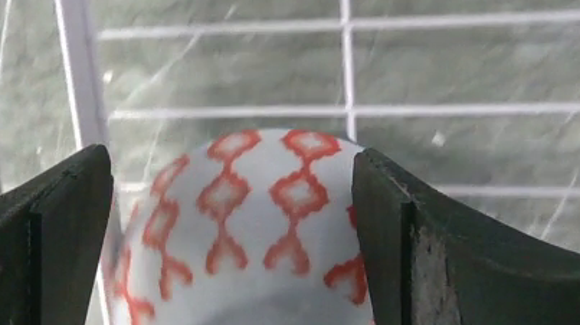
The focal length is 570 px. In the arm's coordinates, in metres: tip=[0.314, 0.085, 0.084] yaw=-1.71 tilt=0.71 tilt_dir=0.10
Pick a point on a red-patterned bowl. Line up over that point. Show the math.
Red-patterned bowl: at (243, 318)
Going straight down, the gripper lands at: (246, 147)
Offset right in the image ≈ 0.006 m
Offset up in the image ≈ -0.034 m
Image right, in the arm's axes = (cos(yaw), sin(yaw)) = (cos(-1.71), sin(-1.71)) = (-0.139, -0.990)
Image up, in the arm's axes = (-sin(yaw), cos(yaw)) = (0.990, -0.139)
Move = offset right · image right + offset up · image up = 0.006 · (-0.139, -0.990) + (-0.034) · (0.990, -0.139) = (-0.034, -0.001) m
New position = tip + move = (0.314, 0.085) + (-0.034, -0.001) = (0.280, 0.084) m
Length of the move = √((-0.034)² + (-0.001)²) = 0.034 m
Lined up to begin with (within 0.02 m)? 0.034 ≥ 0.02, so no
